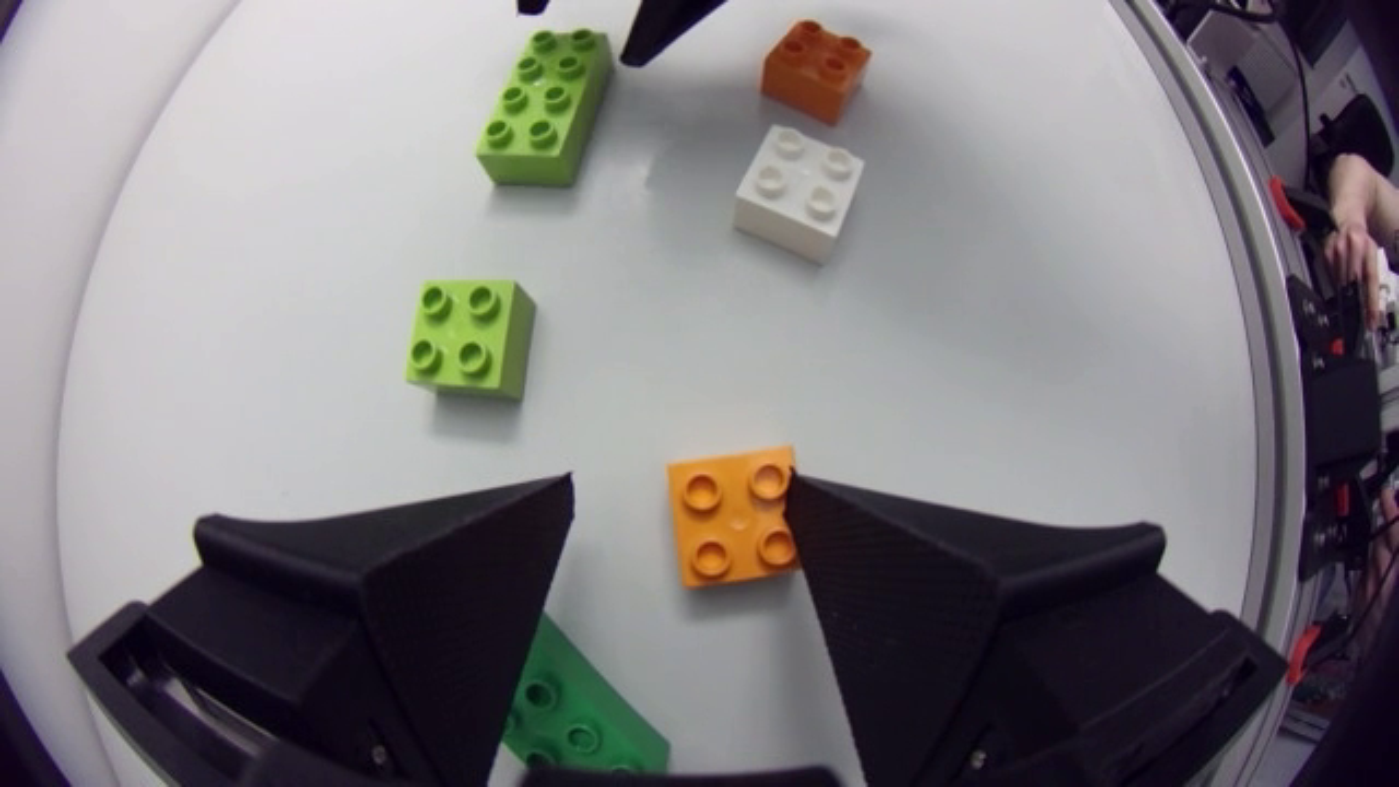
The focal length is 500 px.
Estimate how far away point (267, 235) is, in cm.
17.0
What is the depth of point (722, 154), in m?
0.162
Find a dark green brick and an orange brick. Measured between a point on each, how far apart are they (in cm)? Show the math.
Dark green brick: pixel (573, 705), depth ≈ 10.3 cm
Orange brick: pixel (737, 519), depth ≈ 11.4 cm
Offset across the image ≈ 6.5 cm
Depth offset = 11.4 - 10.3 = 1.1 cm
Straight-line distance = √(offset across the image² + depth offset²) = √(6.5² + 1.1²) = 6.6 cm
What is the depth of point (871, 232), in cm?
15.2
